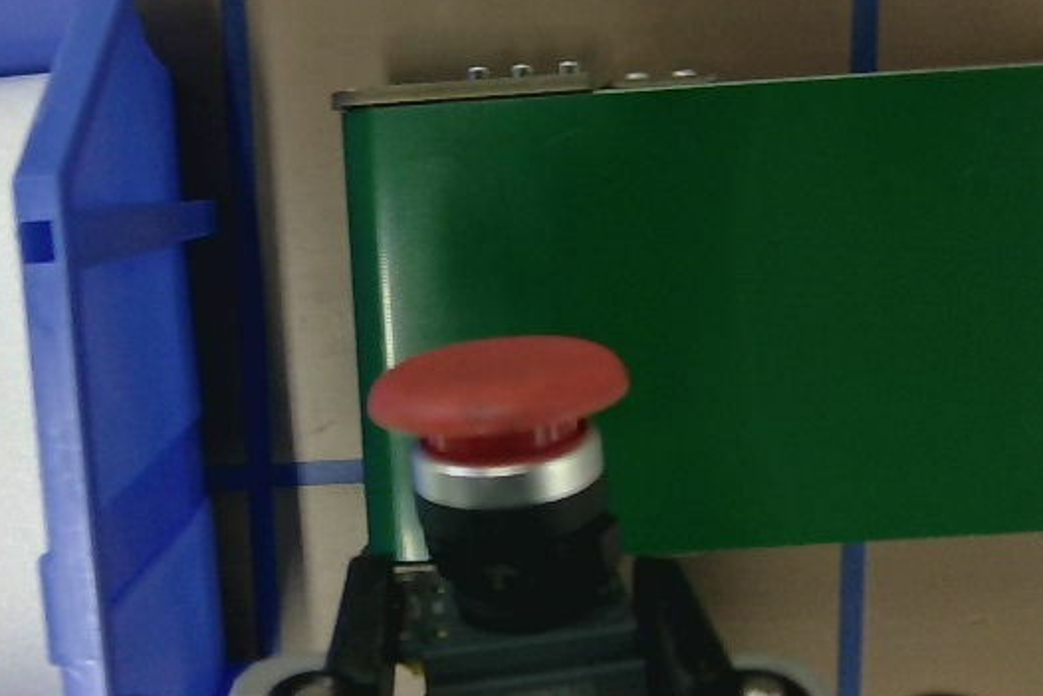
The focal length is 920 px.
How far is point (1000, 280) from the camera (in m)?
0.29
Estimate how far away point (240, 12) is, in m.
0.35
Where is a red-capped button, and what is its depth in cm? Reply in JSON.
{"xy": [518, 395], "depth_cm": 14.6}
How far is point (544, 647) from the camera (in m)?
0.13
